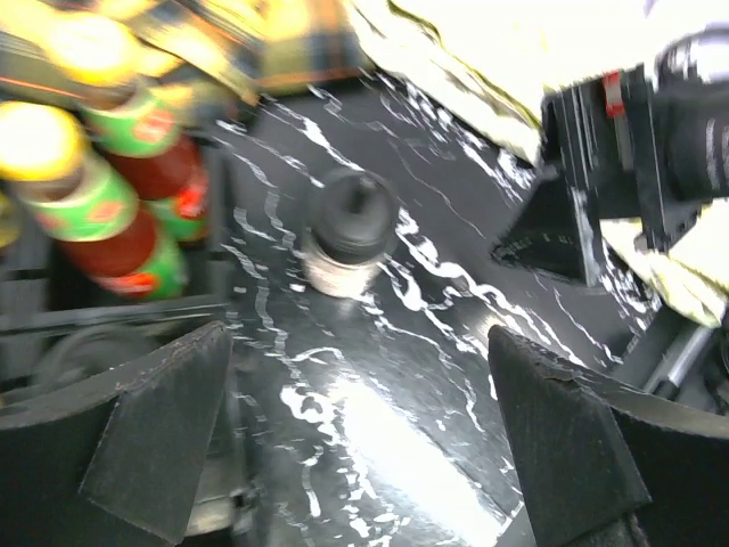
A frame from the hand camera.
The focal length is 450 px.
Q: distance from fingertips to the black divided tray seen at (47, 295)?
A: 9 inches
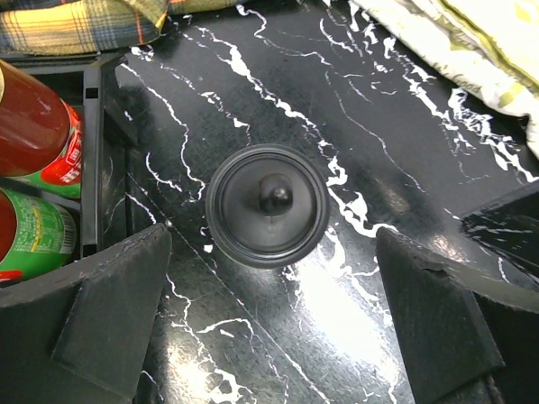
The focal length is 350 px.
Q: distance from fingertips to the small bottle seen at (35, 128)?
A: 5 inches
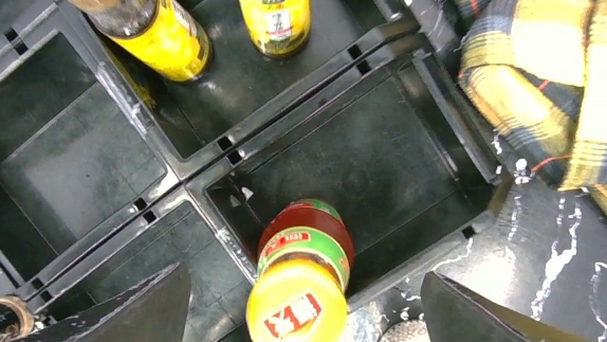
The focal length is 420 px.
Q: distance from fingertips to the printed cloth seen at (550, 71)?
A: 9 inches
